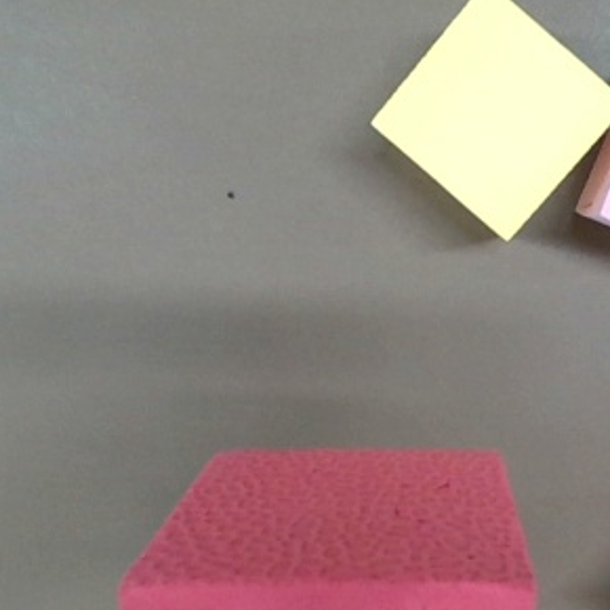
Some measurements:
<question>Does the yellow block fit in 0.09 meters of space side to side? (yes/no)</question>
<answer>Yes.</answer>
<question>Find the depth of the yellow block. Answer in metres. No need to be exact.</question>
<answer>0.27 meters.</answer>
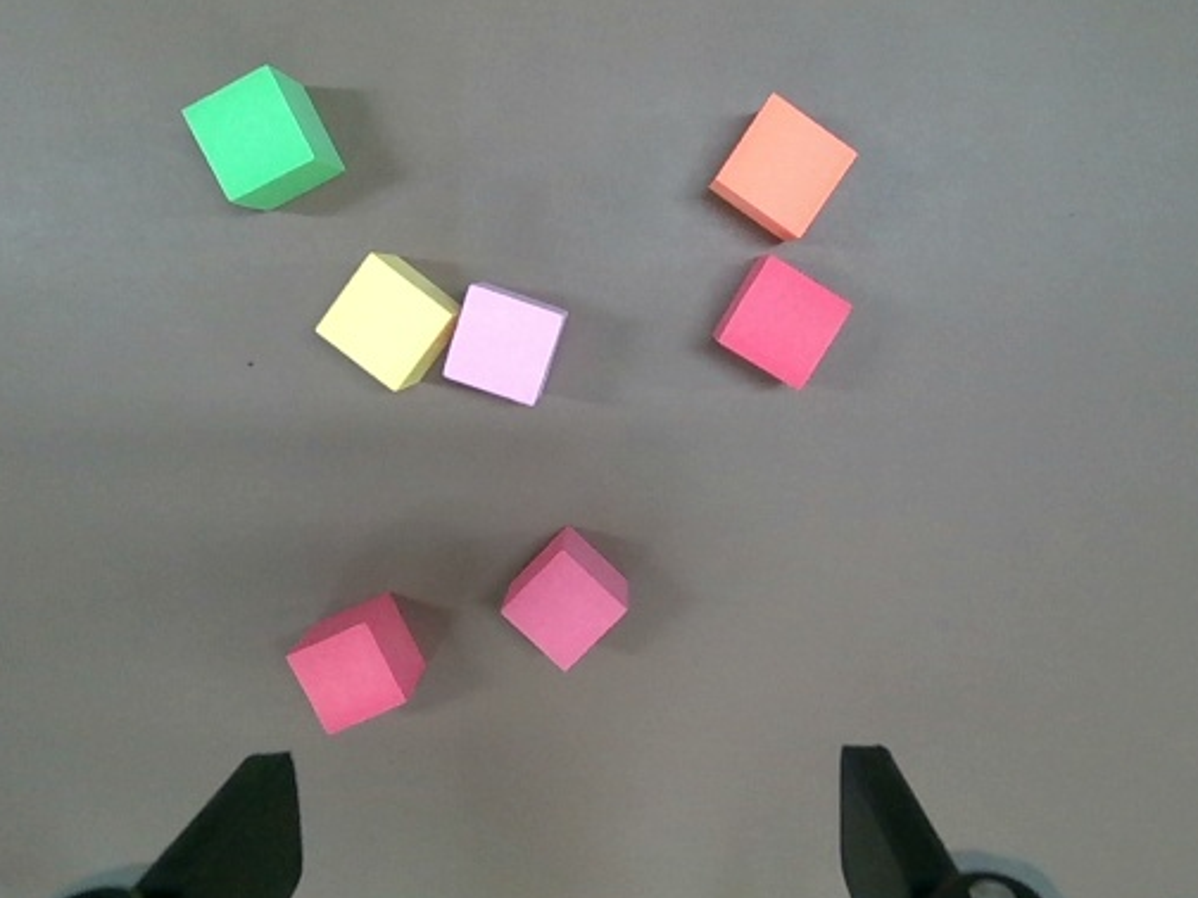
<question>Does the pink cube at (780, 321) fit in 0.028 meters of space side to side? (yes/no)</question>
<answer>No.</answer>
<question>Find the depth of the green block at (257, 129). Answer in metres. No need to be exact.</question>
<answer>0.54 meters.</answer>
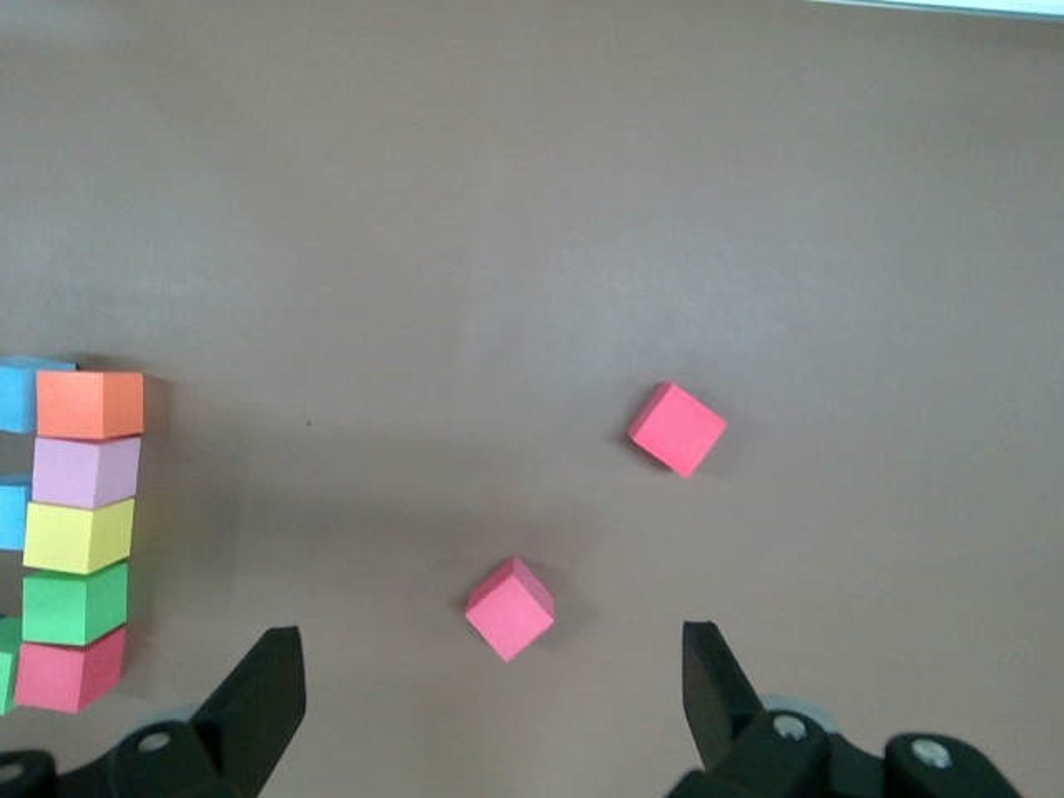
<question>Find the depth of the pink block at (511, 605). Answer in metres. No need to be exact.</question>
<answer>0.58 meters.</answer>
